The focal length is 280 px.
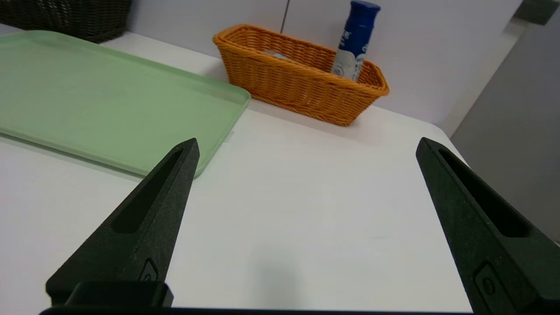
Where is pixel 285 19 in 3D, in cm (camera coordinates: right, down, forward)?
(0.5, -28.2, 56.9)

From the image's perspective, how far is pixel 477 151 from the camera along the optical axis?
77.2 centimetres

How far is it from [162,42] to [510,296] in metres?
0.706

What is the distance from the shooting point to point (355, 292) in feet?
0.760

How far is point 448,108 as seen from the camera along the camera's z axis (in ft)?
2.025

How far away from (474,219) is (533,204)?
0.879m

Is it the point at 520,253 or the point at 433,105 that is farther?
the point at 433,105

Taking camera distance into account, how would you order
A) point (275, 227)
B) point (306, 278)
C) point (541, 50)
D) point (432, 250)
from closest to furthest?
1. point (306, 278)
2. point (275, 227)
3. point (432, 250)
4. point (541, 50)

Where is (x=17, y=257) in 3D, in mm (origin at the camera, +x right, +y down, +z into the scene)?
(-178, 66, 189)

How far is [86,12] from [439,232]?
24.49 inches

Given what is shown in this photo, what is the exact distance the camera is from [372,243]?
0.283m

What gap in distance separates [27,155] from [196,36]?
1.449ft

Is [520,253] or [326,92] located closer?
[520,253]

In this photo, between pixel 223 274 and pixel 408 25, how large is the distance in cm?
55.6

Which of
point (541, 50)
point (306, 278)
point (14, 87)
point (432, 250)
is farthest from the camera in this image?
point (541, 50)

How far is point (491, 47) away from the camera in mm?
550

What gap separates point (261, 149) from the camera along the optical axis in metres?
0.372

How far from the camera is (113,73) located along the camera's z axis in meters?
0.437

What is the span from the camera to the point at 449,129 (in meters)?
0.652

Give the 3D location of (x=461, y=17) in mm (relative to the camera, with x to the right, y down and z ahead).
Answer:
(334, -266, 524)

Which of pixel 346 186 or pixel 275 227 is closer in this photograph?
pixel 275 227

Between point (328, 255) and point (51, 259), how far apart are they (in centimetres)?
21.1

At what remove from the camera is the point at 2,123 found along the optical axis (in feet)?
0.946
